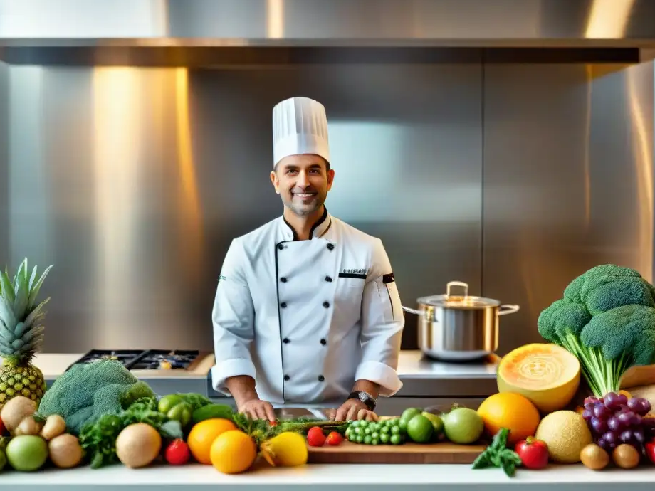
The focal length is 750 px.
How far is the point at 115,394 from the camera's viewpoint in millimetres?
1386

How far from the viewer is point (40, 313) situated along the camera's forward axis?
161 centimetres

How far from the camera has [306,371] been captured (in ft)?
7.38

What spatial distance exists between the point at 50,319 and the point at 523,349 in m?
2.35

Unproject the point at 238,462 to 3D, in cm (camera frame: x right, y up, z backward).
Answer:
(-15, -37, -129)

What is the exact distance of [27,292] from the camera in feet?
5.25

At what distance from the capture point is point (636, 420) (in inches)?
52.7

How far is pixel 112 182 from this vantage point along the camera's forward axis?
3.29 meters

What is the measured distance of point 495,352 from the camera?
130 inches

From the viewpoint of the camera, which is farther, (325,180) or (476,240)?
(476,240)

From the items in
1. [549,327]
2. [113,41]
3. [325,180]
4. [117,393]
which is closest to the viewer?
[117,393]

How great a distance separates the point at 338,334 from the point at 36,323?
94cm

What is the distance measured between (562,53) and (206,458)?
2606 millimetres

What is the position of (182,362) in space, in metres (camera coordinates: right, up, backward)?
(-0.57, -0.46, -2.94)

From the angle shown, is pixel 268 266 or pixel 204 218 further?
pixel 204 218

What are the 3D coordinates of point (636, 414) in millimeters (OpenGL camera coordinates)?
(557, -305, -1354)

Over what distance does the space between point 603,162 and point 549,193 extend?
0.27 meters

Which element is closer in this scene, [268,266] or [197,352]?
[268,266]

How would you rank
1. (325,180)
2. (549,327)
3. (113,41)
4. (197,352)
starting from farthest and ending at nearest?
(197,352) → (113,41) → (325,180) → (549,327)

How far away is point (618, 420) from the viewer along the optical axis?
4.38 ft

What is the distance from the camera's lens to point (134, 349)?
3311mm

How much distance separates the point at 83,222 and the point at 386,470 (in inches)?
92.1

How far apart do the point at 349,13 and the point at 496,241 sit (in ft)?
4.36
